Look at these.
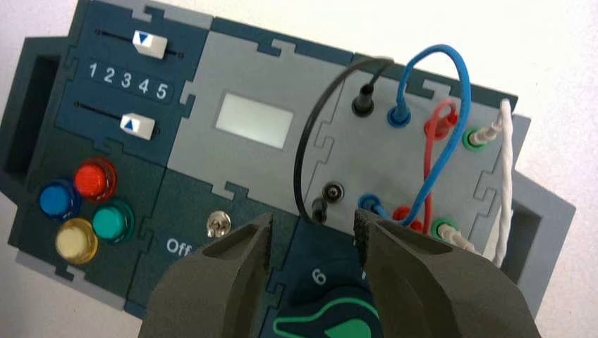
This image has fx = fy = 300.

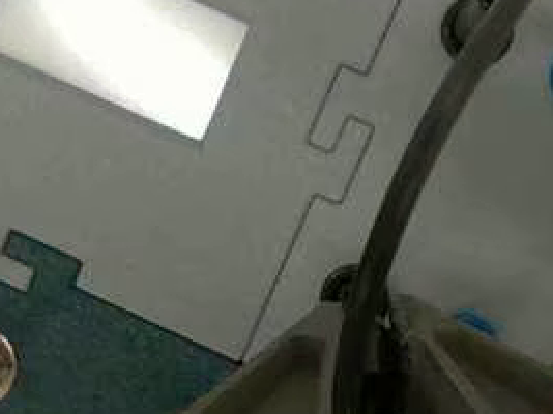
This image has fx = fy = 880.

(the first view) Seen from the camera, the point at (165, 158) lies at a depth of 20.9 cm.
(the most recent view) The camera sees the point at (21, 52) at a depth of 17.7 cm.
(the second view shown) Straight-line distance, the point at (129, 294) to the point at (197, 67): 4.8 cm.
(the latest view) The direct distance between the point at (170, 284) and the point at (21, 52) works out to 5.5 cm.
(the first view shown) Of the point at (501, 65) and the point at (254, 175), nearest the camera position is the point at (254, 175).
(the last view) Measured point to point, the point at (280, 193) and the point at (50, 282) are 5.1 cm apart.
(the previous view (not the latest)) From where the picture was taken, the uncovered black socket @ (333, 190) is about 18.7 cm away.
